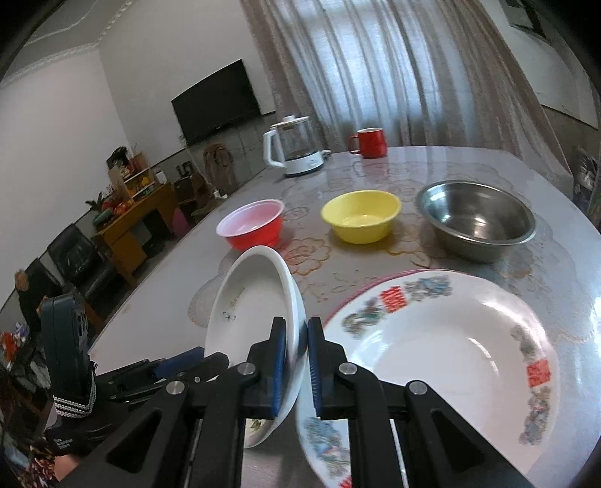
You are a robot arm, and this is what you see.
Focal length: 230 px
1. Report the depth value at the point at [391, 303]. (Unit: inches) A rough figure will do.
approx. 7 inches
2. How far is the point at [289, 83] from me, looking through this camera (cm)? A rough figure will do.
approx. 146 centimeters
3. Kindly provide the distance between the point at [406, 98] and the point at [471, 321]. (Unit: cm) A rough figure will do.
approx. 179 centimeters
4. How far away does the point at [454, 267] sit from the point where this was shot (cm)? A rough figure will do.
approx. 22 centimeters
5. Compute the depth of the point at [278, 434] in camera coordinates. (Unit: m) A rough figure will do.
approx. 0.15 meters
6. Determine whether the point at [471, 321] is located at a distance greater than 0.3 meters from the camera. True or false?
false
